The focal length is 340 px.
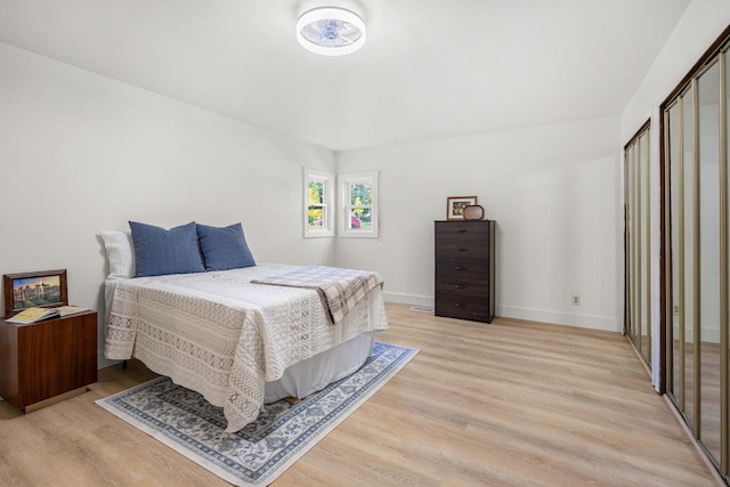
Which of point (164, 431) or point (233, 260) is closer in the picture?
point (164, 431)

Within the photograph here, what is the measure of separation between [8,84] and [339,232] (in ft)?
13.0

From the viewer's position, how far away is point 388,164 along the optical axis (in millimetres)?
5098

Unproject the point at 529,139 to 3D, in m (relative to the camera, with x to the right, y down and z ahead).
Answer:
(1.99, -1.25, 4.10)

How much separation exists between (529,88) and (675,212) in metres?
1.54

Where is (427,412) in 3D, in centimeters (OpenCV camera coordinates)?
(38, 104, 209)

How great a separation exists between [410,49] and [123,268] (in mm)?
2729

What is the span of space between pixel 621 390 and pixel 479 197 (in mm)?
2636

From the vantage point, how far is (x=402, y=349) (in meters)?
3.17

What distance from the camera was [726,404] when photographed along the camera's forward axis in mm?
1430

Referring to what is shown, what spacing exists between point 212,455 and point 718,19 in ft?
10.1

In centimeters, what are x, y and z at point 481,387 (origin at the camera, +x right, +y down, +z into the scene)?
(83, 102, 242)

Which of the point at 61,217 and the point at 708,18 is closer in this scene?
the point at 708,18

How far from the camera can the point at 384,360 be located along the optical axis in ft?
9.50

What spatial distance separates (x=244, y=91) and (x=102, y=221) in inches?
63.4

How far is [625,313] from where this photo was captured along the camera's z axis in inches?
140

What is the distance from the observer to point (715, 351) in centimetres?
149

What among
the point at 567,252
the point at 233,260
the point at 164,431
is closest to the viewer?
the point at 164,431

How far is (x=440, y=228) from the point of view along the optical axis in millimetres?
4277

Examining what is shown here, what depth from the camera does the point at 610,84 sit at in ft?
9.41

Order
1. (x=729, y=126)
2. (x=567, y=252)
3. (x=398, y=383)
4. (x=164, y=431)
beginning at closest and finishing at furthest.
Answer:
(x=729, y=126), (x=164, y=431), (x=398, y=383), (x=567, y=252)

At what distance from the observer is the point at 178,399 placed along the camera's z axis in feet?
7.32
